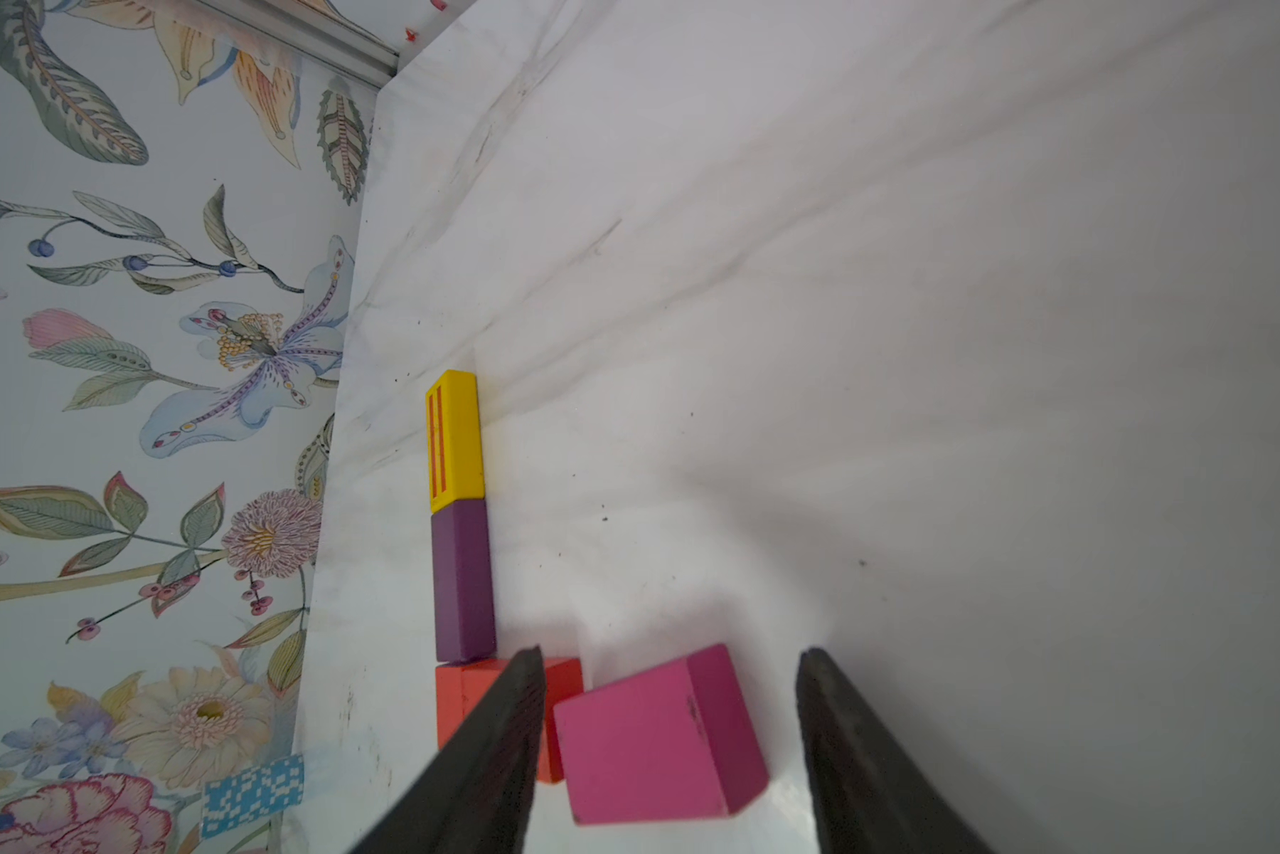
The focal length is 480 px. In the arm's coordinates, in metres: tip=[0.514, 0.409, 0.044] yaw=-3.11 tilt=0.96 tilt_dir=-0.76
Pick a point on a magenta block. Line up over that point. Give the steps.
Magenta block: at (643, 740)
Going straight down, the gripper lands at: (732, 658)
Offset right in the image ≈ -0.019 m
Offset up in the image ≈ -0.019 m
Image right, in the arm's axes = (cos(yaw), sin(yaw)) = (cos(-3.11), sin(-3.11)) = (-1.000, -0.032)
Image up, in the arm's axes = (-sin(yaw), cos(yaw)) = (0.032, -1.000)
Move = offset right × image right + offset up × image up = -0.019 × (-1.000, -0.032) + (-0.019) × (0.032, -1.000) = (0.018, 0.020) m
Target = tip + move = (0.514, 0.409) + (0.018, 0.020) = (0.532, 0.429) m
Length of the move = √(0.018² + 0.020²) = 0.027 m
Lined up before moving (within 0.02 m)? 0.027 ≥ 0.02, so no
